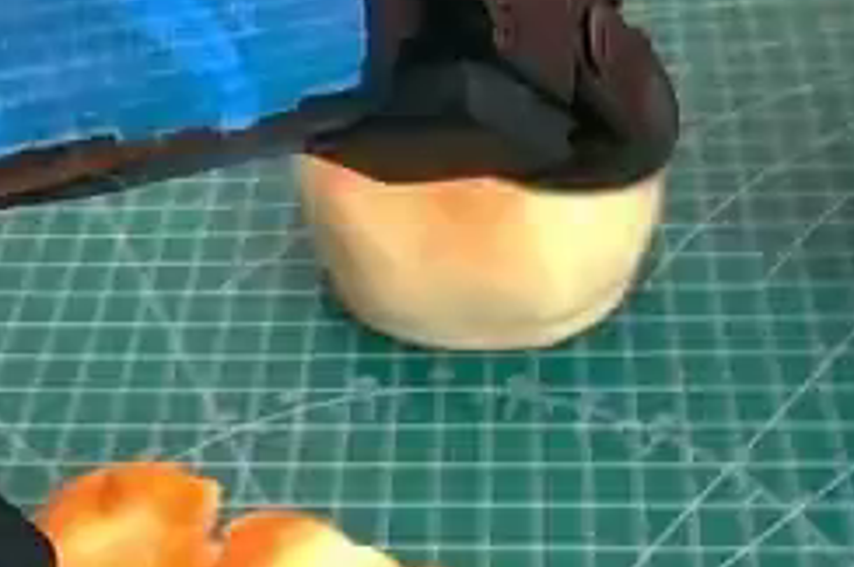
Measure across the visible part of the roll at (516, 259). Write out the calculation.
Real size ≈ 6.7 cm
Edge pixels: (316, 251), (641, 264)
Size in pixels = √((641 − 316)² + (264 − 251)²) = 325 px
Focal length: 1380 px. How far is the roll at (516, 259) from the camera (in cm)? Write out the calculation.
Depth = focal length × real size / size in pixels = 1380 × 6.7 / 325 = 28.4 cm
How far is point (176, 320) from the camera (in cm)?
30.6
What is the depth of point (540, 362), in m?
0.287
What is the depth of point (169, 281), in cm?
31.4
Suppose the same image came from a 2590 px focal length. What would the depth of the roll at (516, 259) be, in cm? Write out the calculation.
Depth = focal length × real size / size in pixels = 2590 × 6.7 / 325 = 53.4 cm
